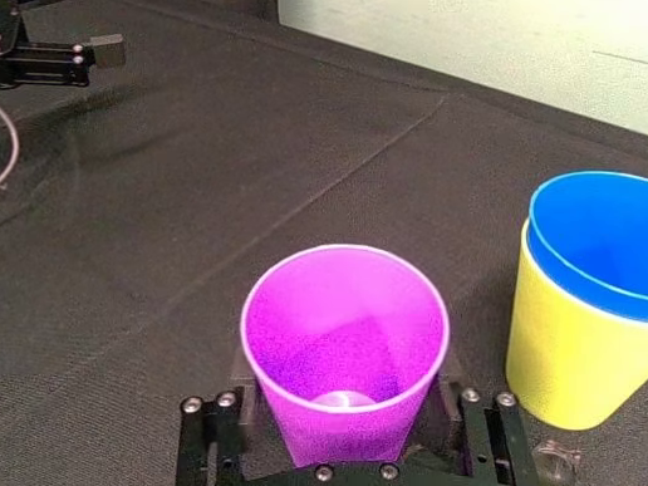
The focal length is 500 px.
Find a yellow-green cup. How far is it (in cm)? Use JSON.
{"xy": [584, 369], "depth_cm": 17.2}
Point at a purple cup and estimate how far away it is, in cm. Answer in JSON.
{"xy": [345, 358], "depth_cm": 20.7}
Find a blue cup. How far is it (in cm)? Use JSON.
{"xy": [622, 232], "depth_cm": 19.3}
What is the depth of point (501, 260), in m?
0.28
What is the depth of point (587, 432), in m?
0.20
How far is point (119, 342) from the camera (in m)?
0.25
